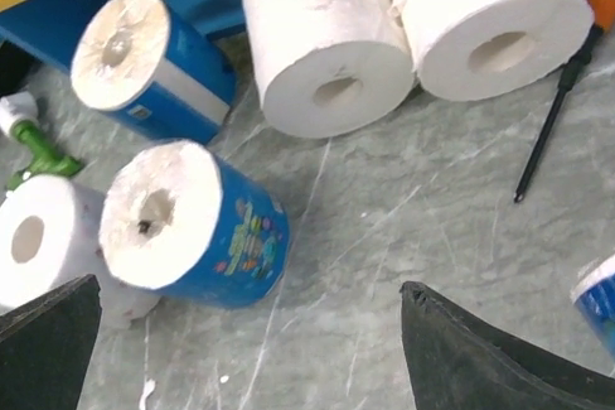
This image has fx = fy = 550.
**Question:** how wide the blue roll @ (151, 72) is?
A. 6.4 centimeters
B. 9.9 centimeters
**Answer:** B

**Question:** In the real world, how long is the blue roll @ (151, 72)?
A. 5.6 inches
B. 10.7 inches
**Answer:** A

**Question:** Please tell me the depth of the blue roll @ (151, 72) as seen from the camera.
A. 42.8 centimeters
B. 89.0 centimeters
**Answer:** A

